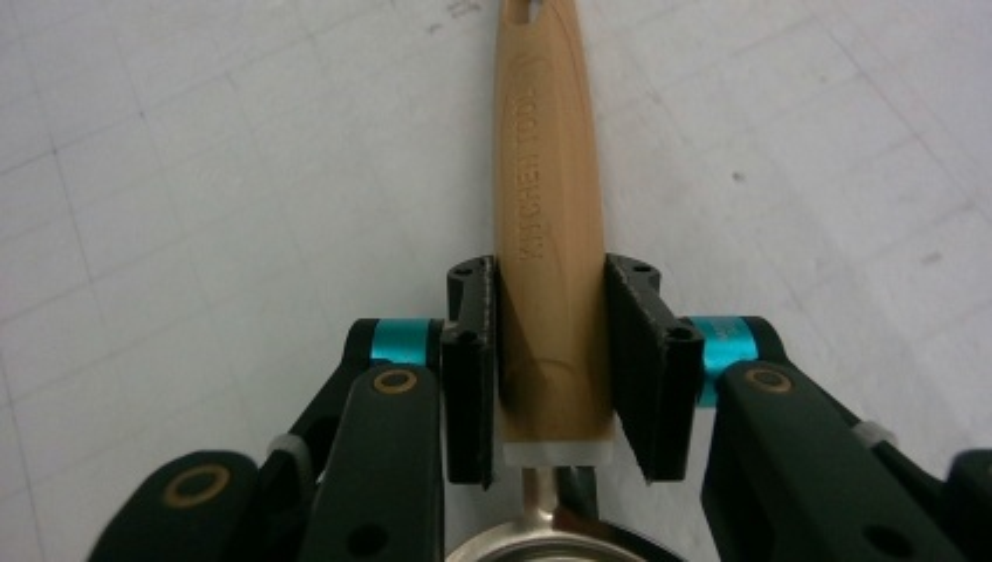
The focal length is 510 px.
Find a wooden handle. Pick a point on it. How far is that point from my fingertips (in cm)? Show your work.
Where the fingertips would meet: at (536, 318), depth ≈ 11.2 cm
Wooden handle: at (548, 207), depth ≈ 9.2 cm
Ahead = object depth - fingertip depth = 9.2 - 11.2 = -2.0 cm
Right of the fingertips ≈ 0.1 cm
Down from the fingertips ≈ -2.2 cm
Straight-line distance = √(ahead² + right² + down²) = √((-2.0)² + 0.1² + (-2.2)²) = 3.0 cm
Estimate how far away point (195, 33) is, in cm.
13.7
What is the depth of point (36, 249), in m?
0.125
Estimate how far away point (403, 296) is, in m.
0.117
